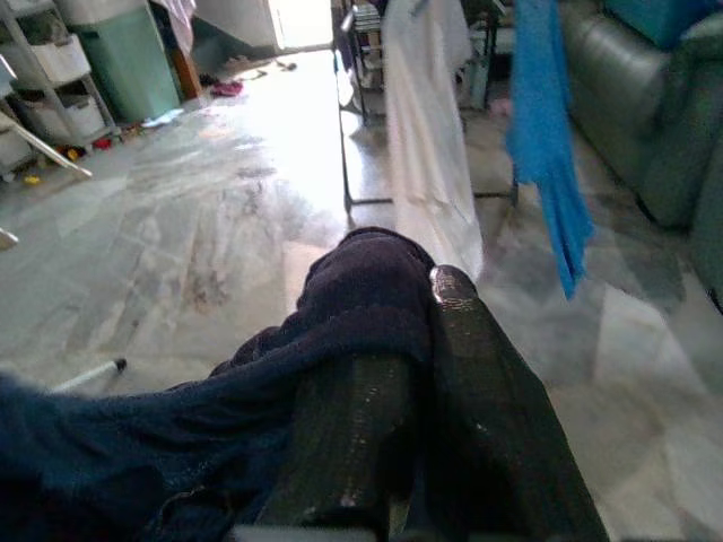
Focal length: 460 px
range to point 214,482:
10.3cm
range to point 653,339:
102.0cm
range to point 425,175:
94.0cm
range to point 603,404:
92.2cm
range to point 610,330:
105.2cm
range to point 328,523:
6.5cm
